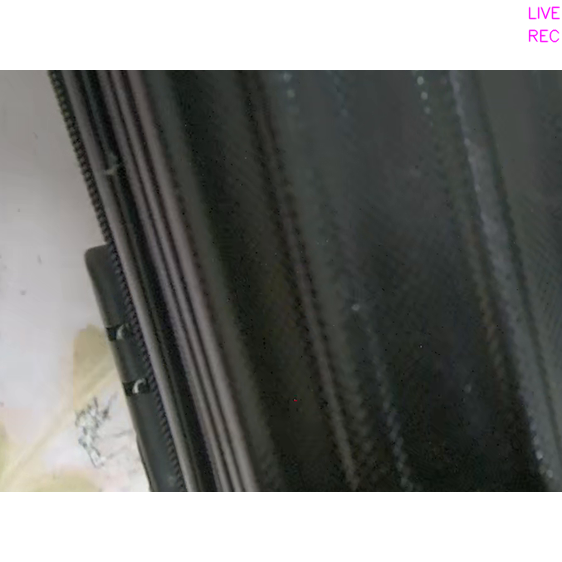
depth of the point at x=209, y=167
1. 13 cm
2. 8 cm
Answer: 2
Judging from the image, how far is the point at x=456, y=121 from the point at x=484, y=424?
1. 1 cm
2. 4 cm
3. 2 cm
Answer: 2
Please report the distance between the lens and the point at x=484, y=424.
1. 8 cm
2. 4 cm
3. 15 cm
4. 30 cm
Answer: 1
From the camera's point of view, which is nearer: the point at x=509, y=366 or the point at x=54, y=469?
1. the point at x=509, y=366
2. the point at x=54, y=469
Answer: 1
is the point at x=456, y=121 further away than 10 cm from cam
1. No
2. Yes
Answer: 1
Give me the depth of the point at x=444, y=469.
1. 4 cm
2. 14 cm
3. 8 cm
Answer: 3
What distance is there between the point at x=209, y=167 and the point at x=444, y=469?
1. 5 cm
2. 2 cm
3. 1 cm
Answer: 1
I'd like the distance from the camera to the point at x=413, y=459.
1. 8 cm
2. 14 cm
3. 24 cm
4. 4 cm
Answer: 1
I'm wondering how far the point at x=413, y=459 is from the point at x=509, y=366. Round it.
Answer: 2 cm
